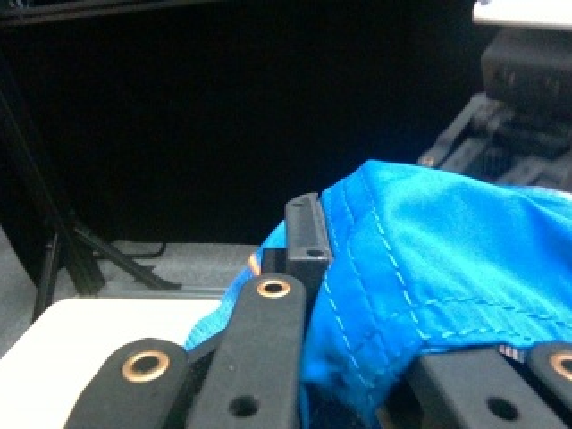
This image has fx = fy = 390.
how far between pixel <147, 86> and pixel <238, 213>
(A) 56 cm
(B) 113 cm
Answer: (A) 56 cm
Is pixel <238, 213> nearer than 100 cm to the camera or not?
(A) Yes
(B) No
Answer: (B) No
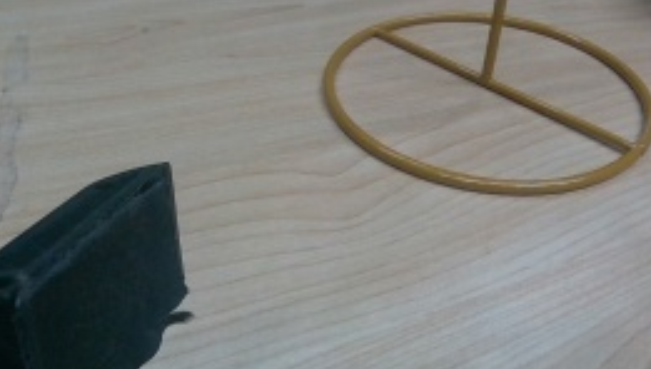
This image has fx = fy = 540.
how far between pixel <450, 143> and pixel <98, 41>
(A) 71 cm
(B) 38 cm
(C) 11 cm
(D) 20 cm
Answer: (D) 20 cm
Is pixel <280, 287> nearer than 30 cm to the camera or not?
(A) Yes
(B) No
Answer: (A) Yes
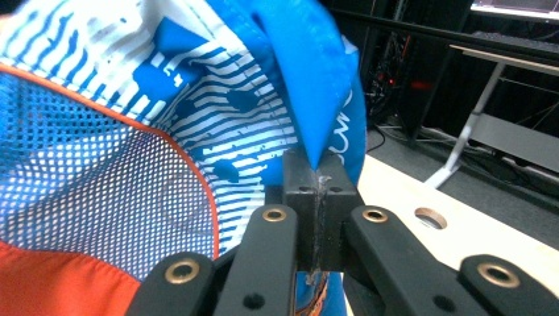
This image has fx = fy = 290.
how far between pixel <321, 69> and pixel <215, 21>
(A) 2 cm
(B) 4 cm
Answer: (B) 4 cm
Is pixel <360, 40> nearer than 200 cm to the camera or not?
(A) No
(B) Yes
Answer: (B) Yes
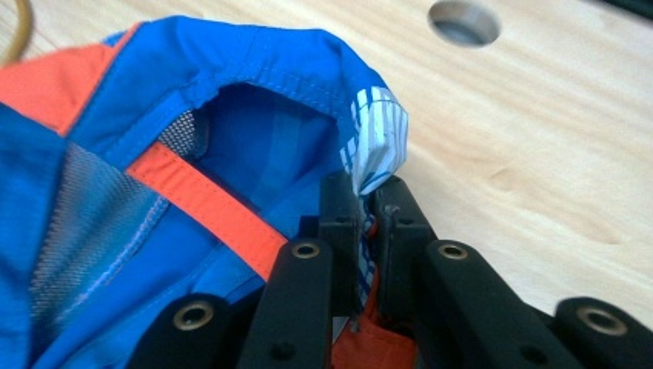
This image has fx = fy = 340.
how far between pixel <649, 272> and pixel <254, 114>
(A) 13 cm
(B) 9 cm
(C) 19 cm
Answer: (C) 19 cm
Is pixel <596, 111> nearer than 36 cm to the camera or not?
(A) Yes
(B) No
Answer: (A) Yes
